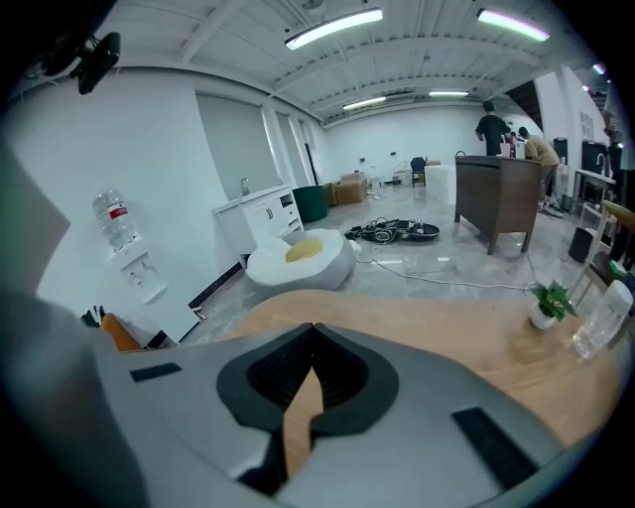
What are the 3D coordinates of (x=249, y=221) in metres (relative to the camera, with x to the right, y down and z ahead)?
(-0.661, -0.276, 1.407)

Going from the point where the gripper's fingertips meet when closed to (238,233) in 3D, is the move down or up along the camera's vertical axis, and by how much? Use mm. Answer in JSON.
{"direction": "up", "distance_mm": 225}

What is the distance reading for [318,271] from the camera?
36.90 inches

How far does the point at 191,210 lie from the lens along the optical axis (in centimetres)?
125.8

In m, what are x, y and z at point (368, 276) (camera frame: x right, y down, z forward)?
(0.399, 0.204, 1.083)

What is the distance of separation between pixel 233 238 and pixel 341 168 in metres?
5.027

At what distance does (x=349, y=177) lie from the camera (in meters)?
3.530

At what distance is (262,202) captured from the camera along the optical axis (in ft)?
5.147

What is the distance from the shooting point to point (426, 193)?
2.766m

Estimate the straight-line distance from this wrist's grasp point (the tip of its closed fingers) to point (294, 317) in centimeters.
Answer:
28.9

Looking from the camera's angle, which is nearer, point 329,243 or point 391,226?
point 329,243

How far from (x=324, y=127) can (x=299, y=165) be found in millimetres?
2604

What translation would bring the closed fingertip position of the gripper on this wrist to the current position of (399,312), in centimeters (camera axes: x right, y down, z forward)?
(19.2, 8.6, 18.5)

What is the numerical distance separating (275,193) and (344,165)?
4449 millimetres

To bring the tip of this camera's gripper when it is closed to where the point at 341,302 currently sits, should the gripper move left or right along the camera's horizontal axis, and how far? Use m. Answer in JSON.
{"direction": "right", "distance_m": 0.073}

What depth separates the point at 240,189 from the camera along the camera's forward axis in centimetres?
194.0

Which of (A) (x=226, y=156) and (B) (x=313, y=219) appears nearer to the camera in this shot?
(A) (x=226, y=156)

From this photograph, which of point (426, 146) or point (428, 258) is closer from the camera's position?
point (428, 258)

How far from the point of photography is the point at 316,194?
8.222ft

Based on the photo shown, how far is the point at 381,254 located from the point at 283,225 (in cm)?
123.8

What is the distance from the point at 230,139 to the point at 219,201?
3.528ft

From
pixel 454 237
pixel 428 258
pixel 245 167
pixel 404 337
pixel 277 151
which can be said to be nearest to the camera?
pixel 404 337

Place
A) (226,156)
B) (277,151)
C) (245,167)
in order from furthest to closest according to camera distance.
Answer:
(277,151) > (245,167) > (226,156)

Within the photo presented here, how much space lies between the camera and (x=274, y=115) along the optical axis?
2386 mm

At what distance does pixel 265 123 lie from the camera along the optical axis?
236.9 cm

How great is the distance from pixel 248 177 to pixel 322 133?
13.737ft

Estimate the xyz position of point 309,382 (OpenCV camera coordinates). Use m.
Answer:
(-0.012, 0.237, 0.214)
